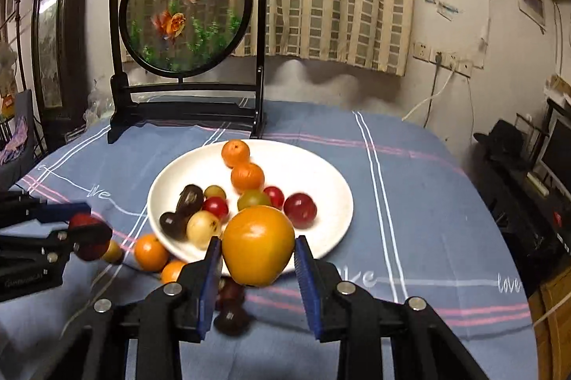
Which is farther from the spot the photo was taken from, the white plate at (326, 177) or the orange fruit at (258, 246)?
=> The white plate sits farther back.
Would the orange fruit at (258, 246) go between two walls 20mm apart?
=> No
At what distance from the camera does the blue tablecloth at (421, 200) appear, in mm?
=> I'd estimate 306mm.
